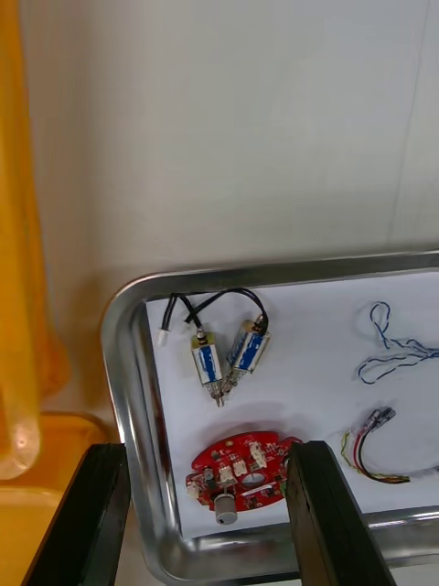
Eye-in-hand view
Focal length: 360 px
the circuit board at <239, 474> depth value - 25.6 centimetres
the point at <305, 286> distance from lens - 22.8 centimetres
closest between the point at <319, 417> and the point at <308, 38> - the point at <308, 38>
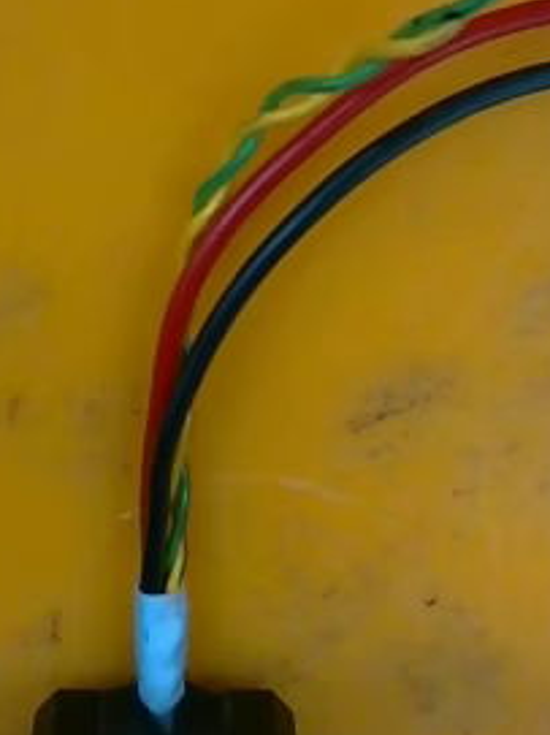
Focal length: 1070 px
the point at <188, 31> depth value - 7.5 centimetres
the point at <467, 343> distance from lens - 8.8 centimetres
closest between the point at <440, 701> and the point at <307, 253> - the point at <307, 253>
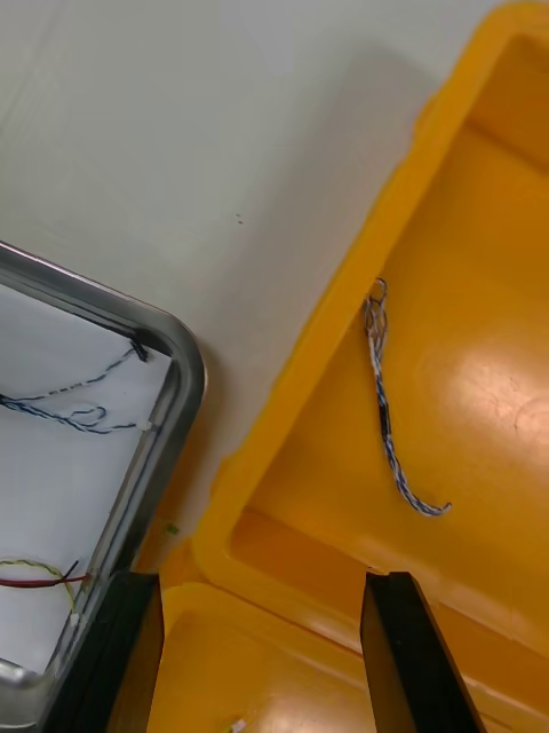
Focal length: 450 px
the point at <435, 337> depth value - 27.7 centimetres
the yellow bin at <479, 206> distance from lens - 27.3 centimetres
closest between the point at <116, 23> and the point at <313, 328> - the point at <313, 328>
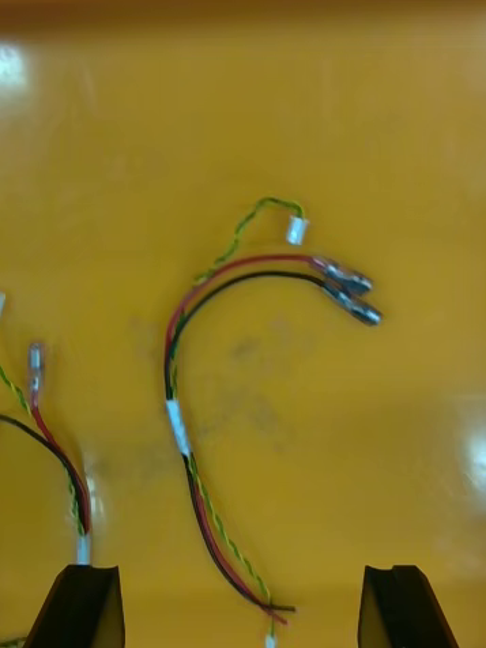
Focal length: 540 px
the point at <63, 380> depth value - 19.4 centimetres
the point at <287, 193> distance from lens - 17.0 centimetres
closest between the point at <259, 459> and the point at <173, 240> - the point at <173, 240>
